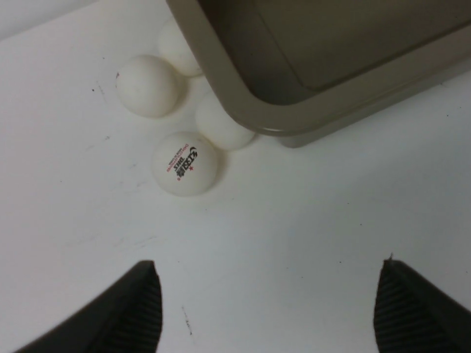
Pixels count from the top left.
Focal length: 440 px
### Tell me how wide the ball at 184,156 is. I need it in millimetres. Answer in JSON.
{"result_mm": 39}

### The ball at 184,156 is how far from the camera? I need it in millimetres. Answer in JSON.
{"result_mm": 256}

